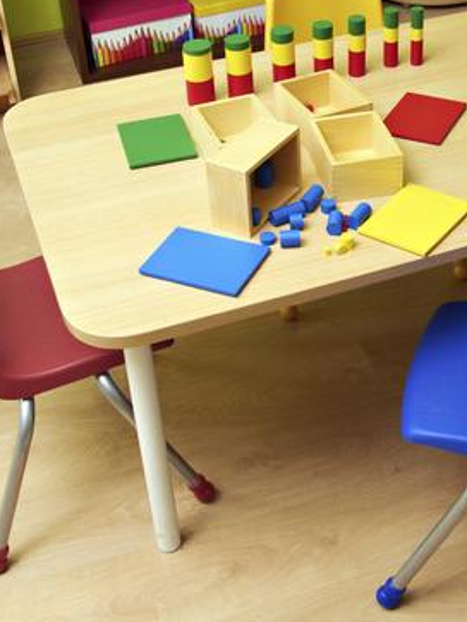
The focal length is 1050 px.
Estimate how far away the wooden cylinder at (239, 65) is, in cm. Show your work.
Edge pixels: (236, 32), (240, 96)
Actual size ≈ 13.5 cm
Size in pixels = √((240 - 236)² + (96 - 32)²) = 64 px
Depth = focal length · actual size / size in pixels = 1050 · 13.5 / 64 = 221.5 cm
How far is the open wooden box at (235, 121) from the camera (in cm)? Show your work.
Edge pixels: (193, 137), (261, 99)
Actual size ≈ 15.5 cm
Size in pixels = √((261 - 193)² + (137 - 99)²) = 78 px
Depth = focal length · actual size / size in pixels = 1050 · 15.5 / 78 = 208.7 cm
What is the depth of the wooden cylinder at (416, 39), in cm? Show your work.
Edge pixels: (417, 6), (417, 66)
Actual size ≈ 13.6 cm
Size in pixels = 66 - 6 = 60 px
Depth = focal length · actual size / size in pixels = 1050 · 13.6 / 60 = 238.0 cm
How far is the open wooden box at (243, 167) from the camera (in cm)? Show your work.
Edge pixels: (249, 127), (249, 236)
Actual size ≈ 19.1 cm
Size in pixels = 236 - 127 = 109 px
Depth = focal length · actual size / size in pixels = 1050 · 19.1 / 109 = 184.0 cm
